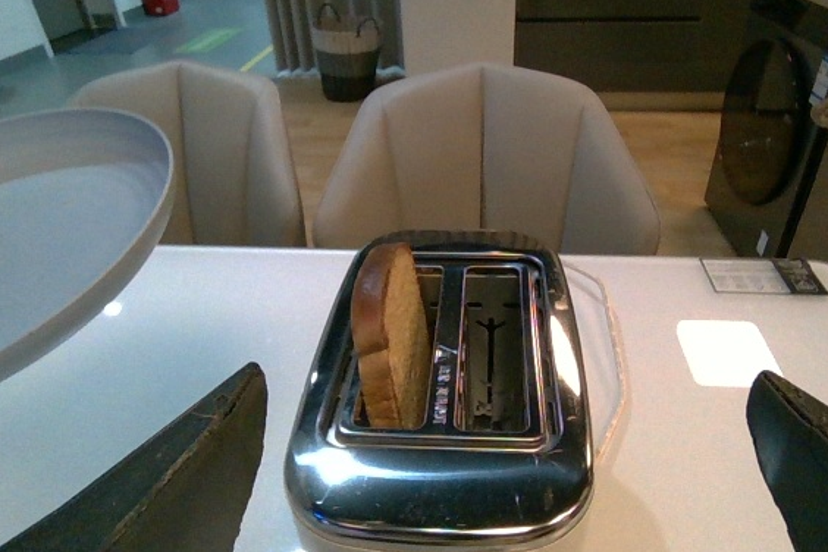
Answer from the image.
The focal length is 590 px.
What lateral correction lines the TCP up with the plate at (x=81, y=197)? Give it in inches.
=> Left by 8.7 inches
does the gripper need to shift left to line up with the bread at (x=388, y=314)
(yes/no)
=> Yes
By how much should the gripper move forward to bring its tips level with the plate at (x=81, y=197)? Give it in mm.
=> 223 millimetres
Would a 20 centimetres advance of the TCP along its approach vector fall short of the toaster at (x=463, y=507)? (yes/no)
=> No
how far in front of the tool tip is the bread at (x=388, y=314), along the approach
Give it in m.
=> 0.181 metres
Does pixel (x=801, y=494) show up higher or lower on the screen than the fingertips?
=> Lower
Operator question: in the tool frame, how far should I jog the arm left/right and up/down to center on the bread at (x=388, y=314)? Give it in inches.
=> Left by 1.8 inches, then down by 4.5 inches
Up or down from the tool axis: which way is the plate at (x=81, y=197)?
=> Down
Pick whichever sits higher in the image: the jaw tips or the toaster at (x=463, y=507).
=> The jaw tips
